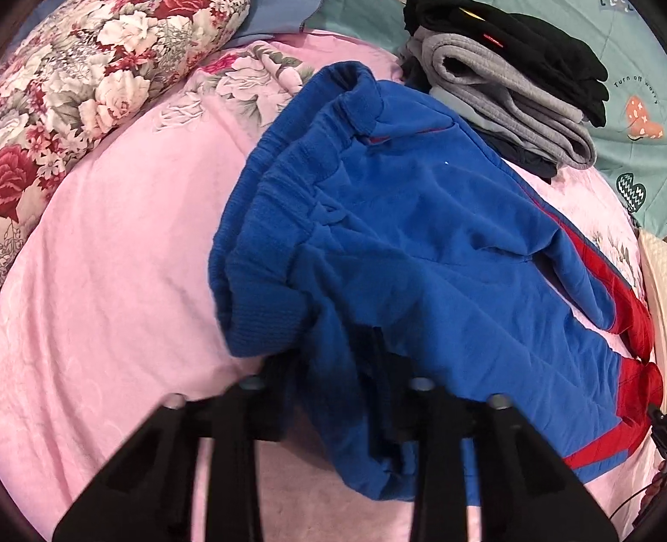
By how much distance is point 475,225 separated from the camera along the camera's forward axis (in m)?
0.16

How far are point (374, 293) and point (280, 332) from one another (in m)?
0.05

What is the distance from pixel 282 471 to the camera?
96 mm

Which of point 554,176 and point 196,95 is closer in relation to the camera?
point 196,95

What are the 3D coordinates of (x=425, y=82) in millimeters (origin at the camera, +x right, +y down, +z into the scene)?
(99, -203, 219)

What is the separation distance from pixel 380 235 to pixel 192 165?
5.83 inches

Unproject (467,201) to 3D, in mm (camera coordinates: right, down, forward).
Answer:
(96, -50, 167)

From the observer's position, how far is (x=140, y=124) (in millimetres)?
182

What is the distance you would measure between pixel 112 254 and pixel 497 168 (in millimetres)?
312

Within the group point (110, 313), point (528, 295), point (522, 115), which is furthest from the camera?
point (522, 115)

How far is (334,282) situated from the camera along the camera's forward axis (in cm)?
12.6

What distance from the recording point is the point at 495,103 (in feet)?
0.65

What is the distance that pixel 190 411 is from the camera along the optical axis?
0.07 metres

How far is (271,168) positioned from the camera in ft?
0.42

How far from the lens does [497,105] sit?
199 mm

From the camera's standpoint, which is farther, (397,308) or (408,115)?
(408,115)

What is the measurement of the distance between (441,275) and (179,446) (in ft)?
0.48

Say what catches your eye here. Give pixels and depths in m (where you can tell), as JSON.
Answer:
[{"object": "floral pillow", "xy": [78, 81]}, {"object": "pants", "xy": [421, 235], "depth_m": 0.158}, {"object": "pink blanket", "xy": [100, 252]}]
